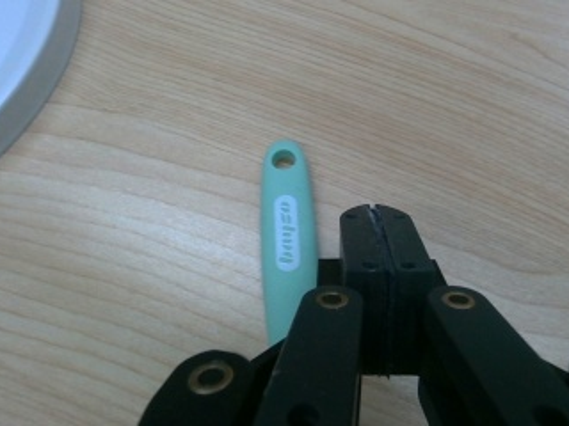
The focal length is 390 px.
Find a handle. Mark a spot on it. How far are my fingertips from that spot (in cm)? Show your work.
Where the fingertips would meet: at (369, 235), depth ≈ 11.2 cm
Handle: at (287, 231), depth ≈ 11.9 cm
Ahead = object depth - fingertip depth = 11.9 - 11.2 = 0.7 cm
Right of the fingertips ≈ -2.5 cm
Down from the fingertips ≈ -0.1 cm
Straight-line distance = √(ahead² + right² + down²) = √(0.7² + (-2.5)² + (-0.1)²) = 2.6 cm
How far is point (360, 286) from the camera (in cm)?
7.7
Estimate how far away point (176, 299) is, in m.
0.119
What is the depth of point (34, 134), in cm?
14.0
